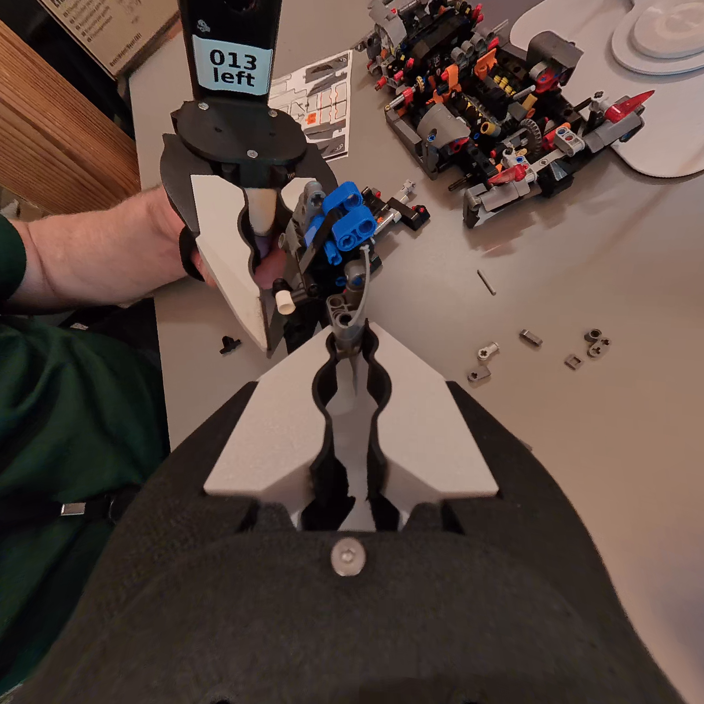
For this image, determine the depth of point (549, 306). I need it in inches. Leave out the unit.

8.6

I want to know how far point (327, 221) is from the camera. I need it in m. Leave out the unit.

0.107

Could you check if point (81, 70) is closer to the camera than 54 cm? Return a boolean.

False

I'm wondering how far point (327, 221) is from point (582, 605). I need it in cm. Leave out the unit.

11.5

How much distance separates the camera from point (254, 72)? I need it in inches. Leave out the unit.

6.6

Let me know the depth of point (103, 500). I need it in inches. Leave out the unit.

9.9

